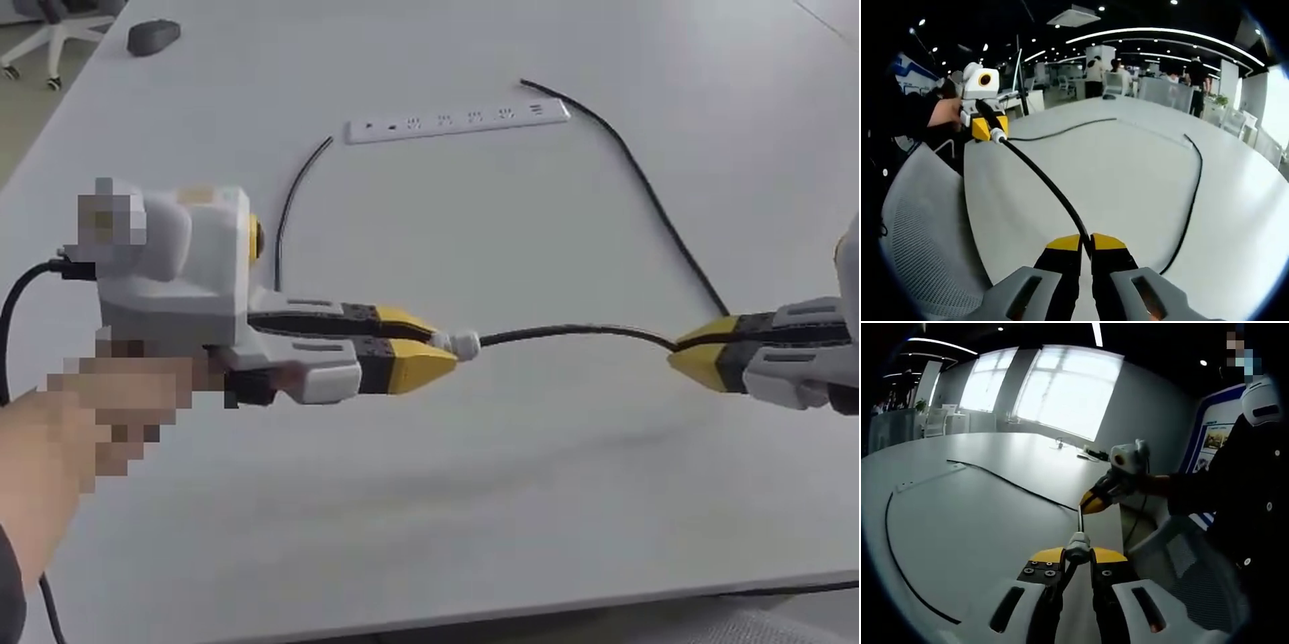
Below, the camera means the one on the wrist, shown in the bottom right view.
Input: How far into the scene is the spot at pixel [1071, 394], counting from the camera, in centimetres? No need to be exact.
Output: 226 centimetres
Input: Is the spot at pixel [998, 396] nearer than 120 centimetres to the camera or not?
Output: no
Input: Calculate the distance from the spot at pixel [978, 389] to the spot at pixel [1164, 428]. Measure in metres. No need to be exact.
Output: 4.80 metres
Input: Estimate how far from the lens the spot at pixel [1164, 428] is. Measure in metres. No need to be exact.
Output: 1.93 metres
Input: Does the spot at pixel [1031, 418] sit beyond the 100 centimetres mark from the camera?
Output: yes
